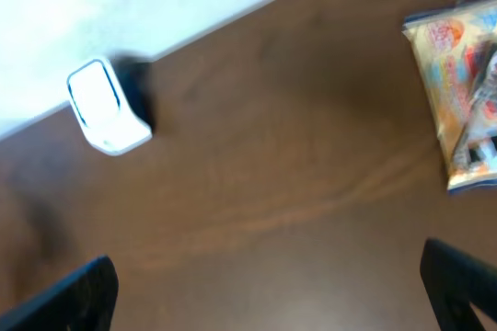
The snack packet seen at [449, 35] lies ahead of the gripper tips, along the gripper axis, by 29.8 cm.
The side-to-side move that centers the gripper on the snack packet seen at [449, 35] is 21.5 cm to the right.
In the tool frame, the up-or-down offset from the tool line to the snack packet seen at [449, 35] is 6.5 cm up.
